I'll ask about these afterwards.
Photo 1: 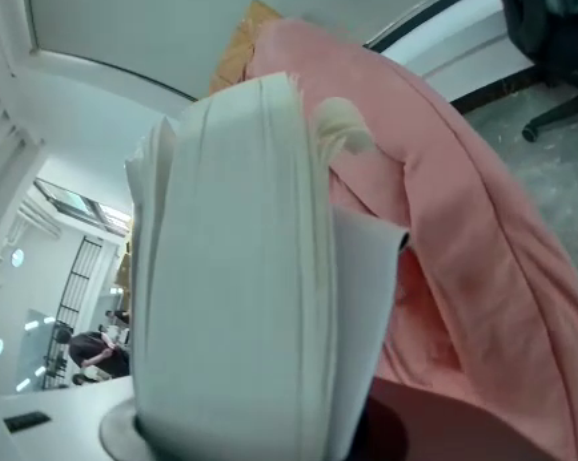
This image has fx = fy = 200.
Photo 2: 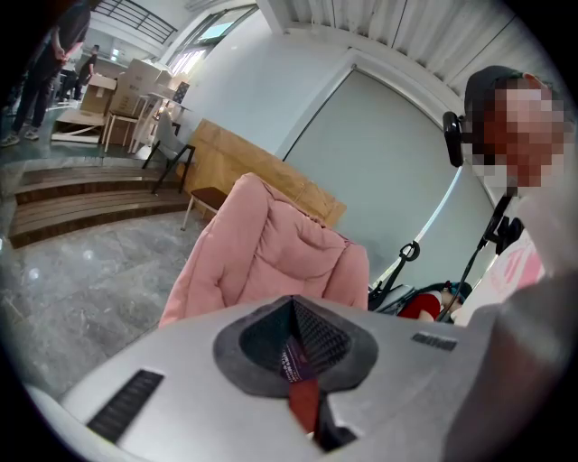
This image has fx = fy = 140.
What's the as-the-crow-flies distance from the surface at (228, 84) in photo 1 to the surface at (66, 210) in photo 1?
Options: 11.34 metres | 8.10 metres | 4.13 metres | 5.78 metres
5.78 metres
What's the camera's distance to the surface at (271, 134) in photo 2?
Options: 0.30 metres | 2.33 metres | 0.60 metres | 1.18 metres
1.18 metres
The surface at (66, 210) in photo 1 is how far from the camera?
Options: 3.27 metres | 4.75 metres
3.27 metres
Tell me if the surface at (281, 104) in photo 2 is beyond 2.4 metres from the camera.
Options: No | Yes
No
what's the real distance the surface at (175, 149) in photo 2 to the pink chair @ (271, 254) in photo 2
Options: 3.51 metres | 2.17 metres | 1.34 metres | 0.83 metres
1.34 metres
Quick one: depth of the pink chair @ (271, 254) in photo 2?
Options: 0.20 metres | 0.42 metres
0.42 metres
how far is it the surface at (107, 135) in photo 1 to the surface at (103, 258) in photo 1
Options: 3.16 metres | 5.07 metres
5.07 metres
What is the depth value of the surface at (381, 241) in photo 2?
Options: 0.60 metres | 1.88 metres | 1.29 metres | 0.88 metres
1.29 metres
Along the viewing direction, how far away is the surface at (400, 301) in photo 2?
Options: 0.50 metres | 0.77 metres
0.77 metres
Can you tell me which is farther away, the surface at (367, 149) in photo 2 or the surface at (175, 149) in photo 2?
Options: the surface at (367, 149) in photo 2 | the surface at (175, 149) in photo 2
the surface at (367, 149) in photo 2
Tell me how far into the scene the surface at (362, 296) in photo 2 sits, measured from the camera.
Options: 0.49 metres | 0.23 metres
0.49 metres
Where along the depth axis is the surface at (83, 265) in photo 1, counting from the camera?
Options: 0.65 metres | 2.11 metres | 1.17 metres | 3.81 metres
3.81 metres
